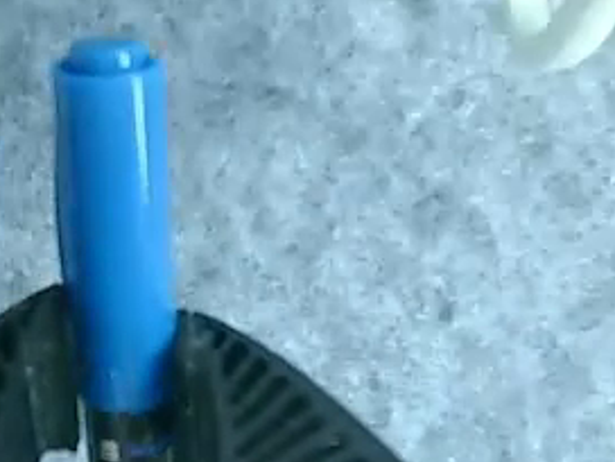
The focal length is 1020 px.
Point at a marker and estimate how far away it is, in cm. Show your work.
Location: (111, 155)
Endpoints: (79, 359), (170, 355)
Apparent size = √((170 - 79)² + (359 - 355)²) = 91 px
Actual size ≈ 1.1 cm
Distance from the camera = focal length × actual size / apparent size = 1020 × 1.1 / 91 = 12.3 cm
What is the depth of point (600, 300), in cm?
18.7
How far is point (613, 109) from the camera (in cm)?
18.6
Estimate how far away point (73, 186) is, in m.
0.116
